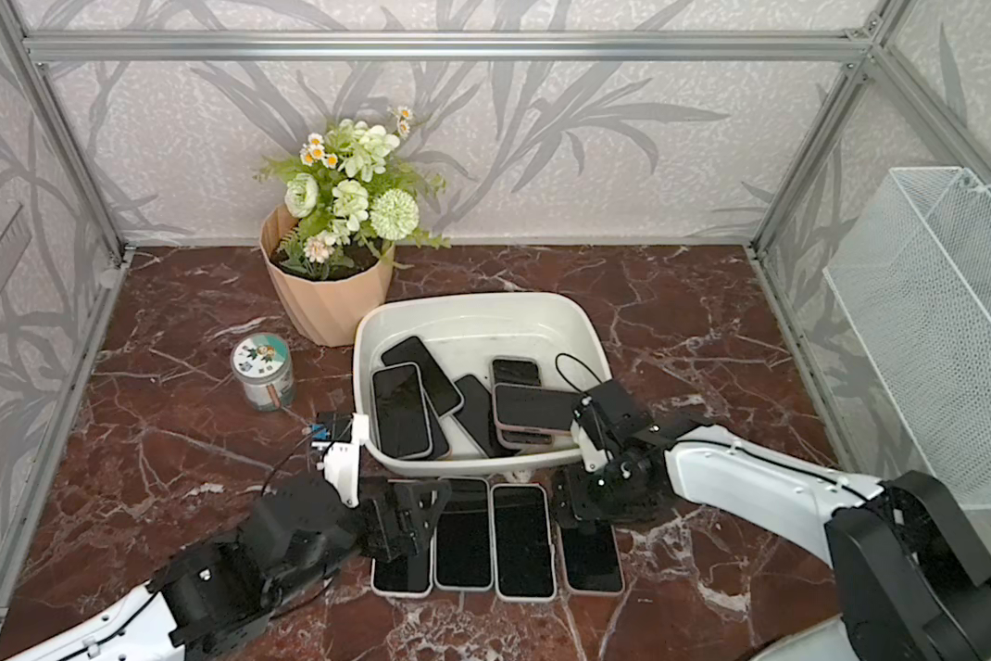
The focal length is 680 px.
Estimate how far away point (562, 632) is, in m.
0.818
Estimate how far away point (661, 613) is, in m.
0.833
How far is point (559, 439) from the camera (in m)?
0.967
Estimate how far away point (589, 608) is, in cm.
83.3
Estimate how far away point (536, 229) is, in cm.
125.8
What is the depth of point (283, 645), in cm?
80.9
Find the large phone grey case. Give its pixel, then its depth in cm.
(407, 434), 94.9 cm
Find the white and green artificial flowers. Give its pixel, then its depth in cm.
(351, 204), 85.7 cm
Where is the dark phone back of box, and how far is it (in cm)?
(411, 354), 105.7 cm
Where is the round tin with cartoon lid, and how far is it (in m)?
(261, 359), 0.972 m
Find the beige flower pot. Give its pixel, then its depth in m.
(329, 312), 0.986 m
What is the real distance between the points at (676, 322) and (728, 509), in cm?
57.5
